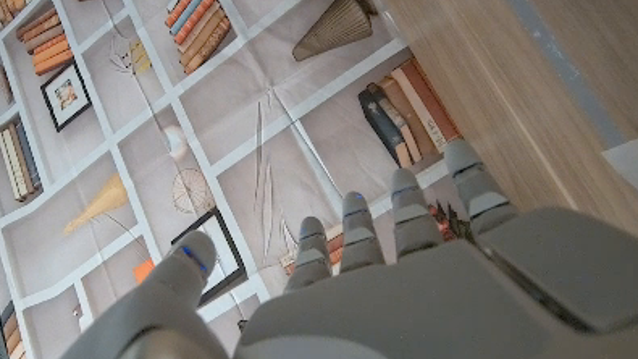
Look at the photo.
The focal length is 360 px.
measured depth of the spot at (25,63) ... 684 mm
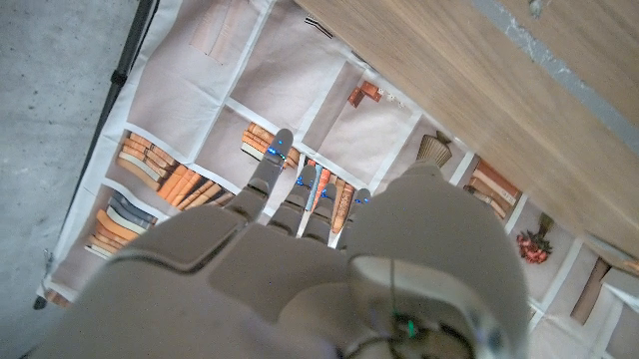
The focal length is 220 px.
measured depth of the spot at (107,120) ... 497 mm
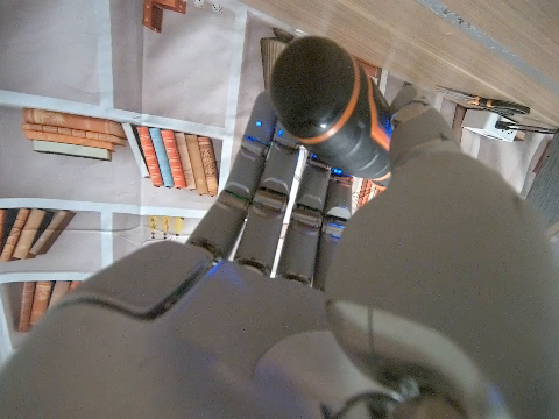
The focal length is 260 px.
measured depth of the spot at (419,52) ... 417 mm
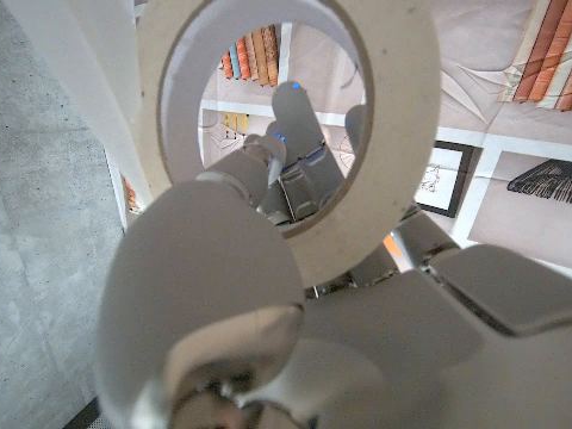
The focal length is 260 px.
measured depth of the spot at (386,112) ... 84 mm
